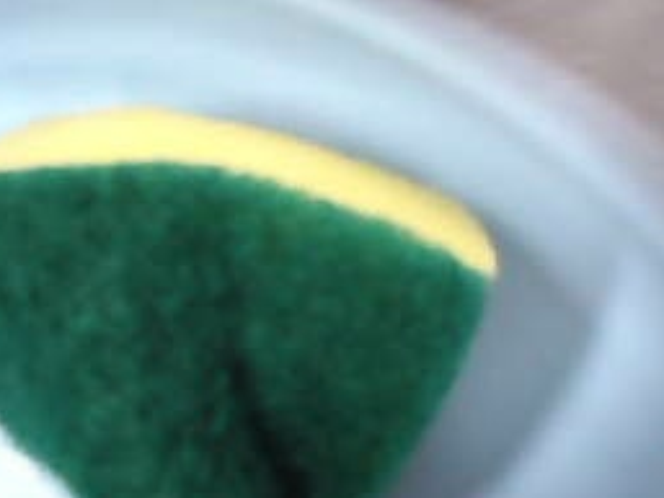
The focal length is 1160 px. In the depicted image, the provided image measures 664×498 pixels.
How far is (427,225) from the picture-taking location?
0.384 ft

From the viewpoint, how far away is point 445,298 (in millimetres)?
113

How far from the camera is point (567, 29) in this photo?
13.92 inches

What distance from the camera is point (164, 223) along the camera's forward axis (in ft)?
0.342

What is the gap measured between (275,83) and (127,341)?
0.307ft

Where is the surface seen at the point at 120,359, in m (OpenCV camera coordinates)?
(-0.019, 0.010, 0.102)

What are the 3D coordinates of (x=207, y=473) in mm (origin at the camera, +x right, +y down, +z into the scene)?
(-11, 20, 103)

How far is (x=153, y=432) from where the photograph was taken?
0.102 metres

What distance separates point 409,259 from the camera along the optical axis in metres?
0.111

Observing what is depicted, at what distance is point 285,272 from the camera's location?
0.108 metres

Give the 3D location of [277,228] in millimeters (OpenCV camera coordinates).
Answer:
(-5, -2, 108)

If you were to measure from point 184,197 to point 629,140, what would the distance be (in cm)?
25.2

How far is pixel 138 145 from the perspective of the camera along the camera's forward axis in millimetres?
122

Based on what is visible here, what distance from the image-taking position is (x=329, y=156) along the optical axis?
0.119 metres

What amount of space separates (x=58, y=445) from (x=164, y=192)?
25 mm
